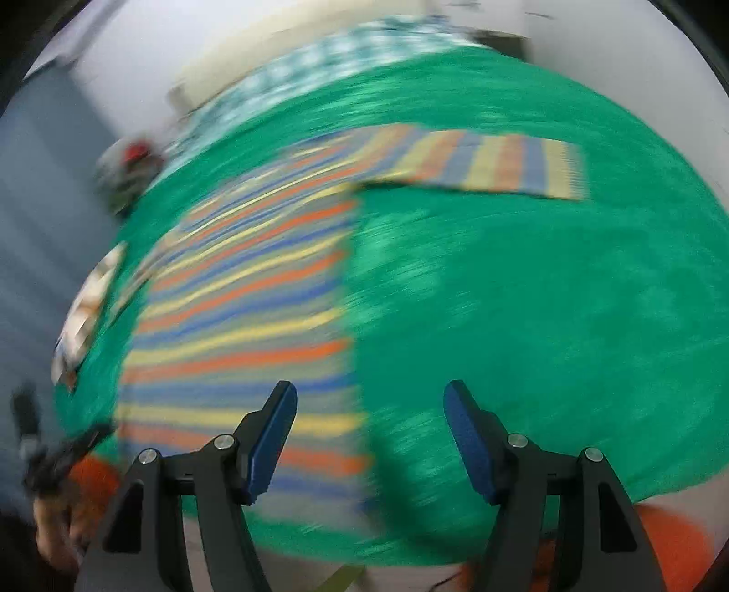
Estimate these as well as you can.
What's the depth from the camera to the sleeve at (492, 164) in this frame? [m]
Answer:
about 0.239 meters
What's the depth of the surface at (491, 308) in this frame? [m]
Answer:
about 0.170 meters
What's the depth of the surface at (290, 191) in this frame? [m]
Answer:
about 0.337 meters
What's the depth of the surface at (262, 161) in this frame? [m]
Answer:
about 0.451 meters
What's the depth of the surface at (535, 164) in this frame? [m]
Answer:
about 0.220 meters
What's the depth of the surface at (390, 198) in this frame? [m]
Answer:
about 0.259 meters
